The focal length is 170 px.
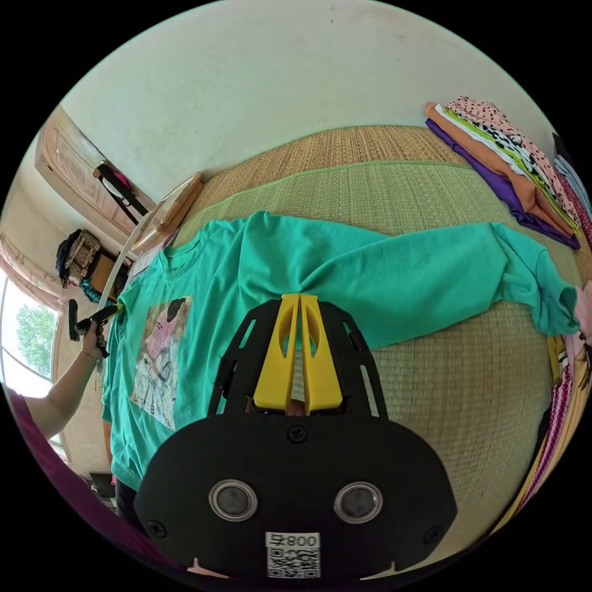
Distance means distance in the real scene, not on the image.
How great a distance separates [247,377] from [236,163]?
0.679 metres

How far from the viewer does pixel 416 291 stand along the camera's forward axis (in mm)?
127

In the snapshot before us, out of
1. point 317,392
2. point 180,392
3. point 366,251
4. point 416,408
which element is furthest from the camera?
point 180,392

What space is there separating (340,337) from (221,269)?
211 millimetres

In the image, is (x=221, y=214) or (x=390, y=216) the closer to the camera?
(x=390, y=216)

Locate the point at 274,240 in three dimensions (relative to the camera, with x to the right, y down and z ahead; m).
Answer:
(-0.031, -0.081, 0.219)

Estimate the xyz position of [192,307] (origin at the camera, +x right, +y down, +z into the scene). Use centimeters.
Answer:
(-17.1, 1.0, 24.9)

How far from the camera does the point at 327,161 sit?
0.281m

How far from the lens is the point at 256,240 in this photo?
0.734 feet

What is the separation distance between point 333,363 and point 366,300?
0.299 feet

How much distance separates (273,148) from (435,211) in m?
0.496

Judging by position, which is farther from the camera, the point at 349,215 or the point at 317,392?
the point at 349,215

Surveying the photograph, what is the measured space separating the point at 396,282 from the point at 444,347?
74 mm

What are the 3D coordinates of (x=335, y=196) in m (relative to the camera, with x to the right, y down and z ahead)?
(0.057, -0.159, 0.232)

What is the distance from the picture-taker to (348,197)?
0.728 feet

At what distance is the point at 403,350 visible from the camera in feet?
0.427

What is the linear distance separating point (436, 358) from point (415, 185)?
0.239 m

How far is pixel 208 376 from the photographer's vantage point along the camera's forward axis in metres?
0.189

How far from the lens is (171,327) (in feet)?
0.835

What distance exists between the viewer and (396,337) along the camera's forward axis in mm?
133

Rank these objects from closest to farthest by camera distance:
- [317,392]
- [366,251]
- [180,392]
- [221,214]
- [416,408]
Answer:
[317,392]
[416,408]
[366,251]
[180,392]
[221,214]

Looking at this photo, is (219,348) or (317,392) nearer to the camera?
(317,392)

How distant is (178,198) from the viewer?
1.337ft
